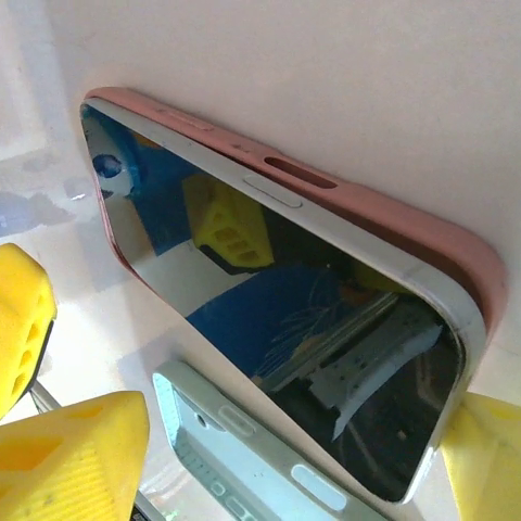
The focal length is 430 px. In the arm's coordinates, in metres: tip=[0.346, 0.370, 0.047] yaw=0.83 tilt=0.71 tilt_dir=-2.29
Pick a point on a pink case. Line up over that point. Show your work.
Pink case: at (379, 213)
Where the gripper would land: (372, 344)
Offset right in the picture: about 0.003 m
Offset up in the picture: about 0.041 m
Picture right, in the arm's axes = (cos(yaw), sin(yaw)) = (cos(0.83), sin(0.83)) = (0.675, 0.738)
Picture up, in the arm's axes = (-sin(yaw), cos(yaw)) = (-0.738, 0.675)
Move = offset right * picture right + offset up * picture up = 0.003 * (0.675, 0.738) + 0.041 * (-0.738, 0.675) = (-0.028, 0.030) m
New position = tip + move = (0.346, 0.370) + (-0.028, 0.030) = (0.318, 0.400) m
Distance to move = sqrt((-0.028)^2 + 0.030^2) = 0.041 m
Lined up to begin with (within 0.02 m)? 0.041 >= 0.02, so no
